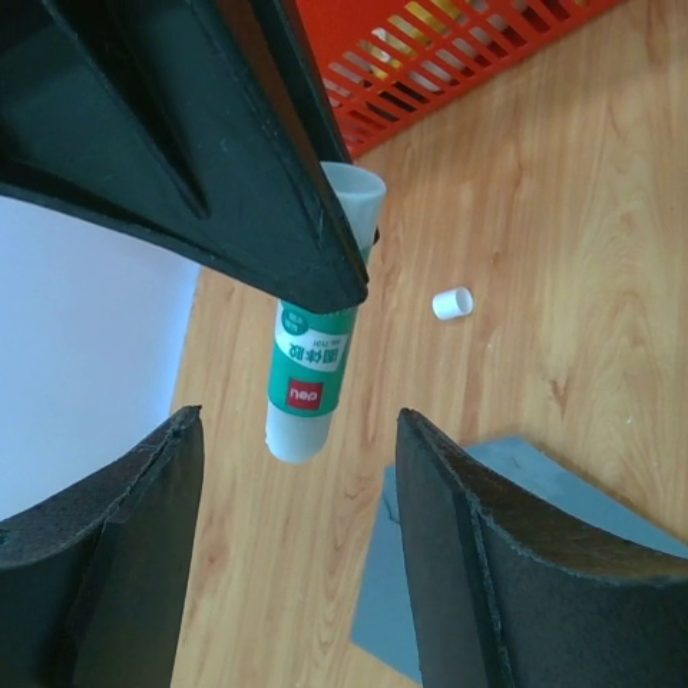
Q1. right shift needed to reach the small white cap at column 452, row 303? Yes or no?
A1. Yes

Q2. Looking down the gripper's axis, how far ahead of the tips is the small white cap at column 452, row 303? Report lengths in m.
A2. 0.218

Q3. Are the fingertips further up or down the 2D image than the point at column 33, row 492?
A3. Up

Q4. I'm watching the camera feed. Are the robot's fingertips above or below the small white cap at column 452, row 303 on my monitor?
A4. Below

